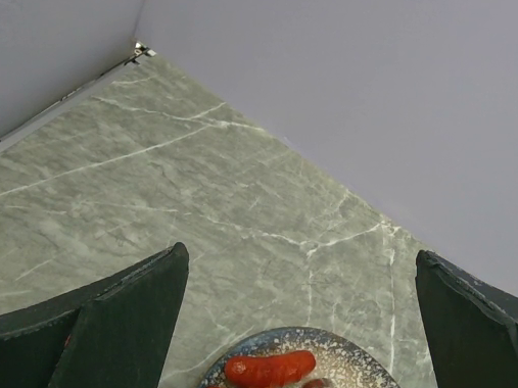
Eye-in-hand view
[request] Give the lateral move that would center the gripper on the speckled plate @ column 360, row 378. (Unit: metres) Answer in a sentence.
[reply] The side offset from the fingertips to the speckled plate @ column 360, row 378 works out to 0.053 m to the right.
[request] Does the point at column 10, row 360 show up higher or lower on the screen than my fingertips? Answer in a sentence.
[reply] In the picture, the point at column 10, row 360 appears lower than the fingertips.
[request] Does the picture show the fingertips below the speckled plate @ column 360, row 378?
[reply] No.
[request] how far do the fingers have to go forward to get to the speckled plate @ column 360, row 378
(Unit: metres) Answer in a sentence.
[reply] The gripper's remaining advance to be level with the speckled plate @ column 360, row 378 is 0.054 m.
